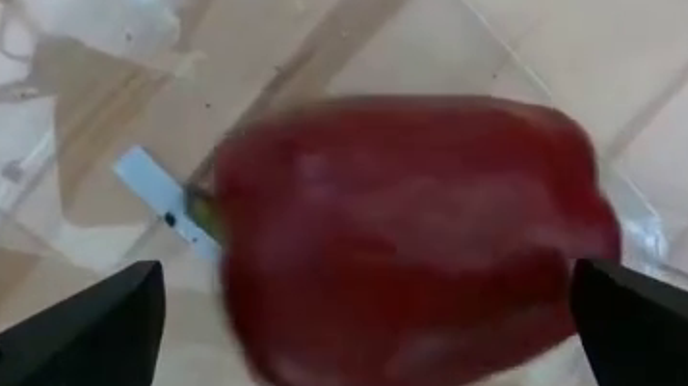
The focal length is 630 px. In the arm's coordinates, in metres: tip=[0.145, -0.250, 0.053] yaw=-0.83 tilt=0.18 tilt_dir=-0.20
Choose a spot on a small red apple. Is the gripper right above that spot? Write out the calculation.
Small red apple: pixel (403, 244)
Spot straight below the gripper: (366, 283)
Gap right in the image ≈ 0.007 m
Gap up in the image ≈ 0.006 m
Image right, in the arm's axes = (cos(yaw), sin(yaw)) = (cos(-0.83), sin(-0.83)) = (0.675, -0.738)
Image up, in the arm's axes = (-sin(yaw), cos(yaw)) = (0.738, 0.675)
Move = gap right × image right + gap up × image up = 0.007 × (0.675, -0.738) + 0.006 × (0.738, 0.675) = (0.009, -0.001) m
Goal = tip + move = (0.145, -0.250) + (0.009, -0.001) = (0.154, -0.251) m
Length of the move = √(0.009² + (-0.001)²) = 0.009 m
Lined up (within 0.02 m)? 0.009 < 0.02, so yes
